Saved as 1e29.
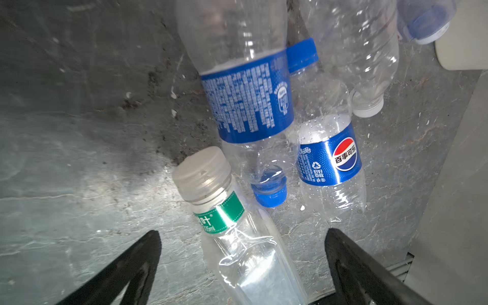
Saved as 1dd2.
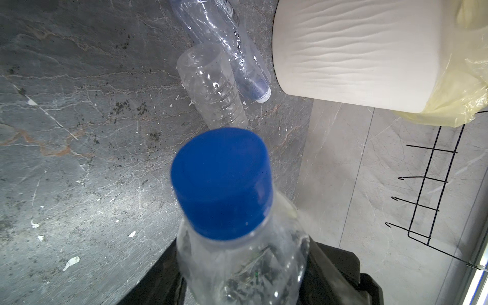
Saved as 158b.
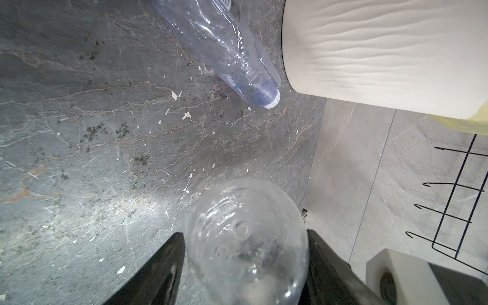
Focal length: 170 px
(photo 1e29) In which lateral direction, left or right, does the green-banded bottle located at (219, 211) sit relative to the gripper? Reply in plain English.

Easy: left.

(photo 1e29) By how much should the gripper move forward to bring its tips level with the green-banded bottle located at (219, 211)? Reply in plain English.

0.025 m more.

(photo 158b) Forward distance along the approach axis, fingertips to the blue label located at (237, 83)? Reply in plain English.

Around 0.136 m forward.

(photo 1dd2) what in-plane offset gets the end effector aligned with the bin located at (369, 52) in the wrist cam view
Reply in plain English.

Correction is 0.186 m right and 0.088 m up.

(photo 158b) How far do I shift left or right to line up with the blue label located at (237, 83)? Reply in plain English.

About 0.005 m left.

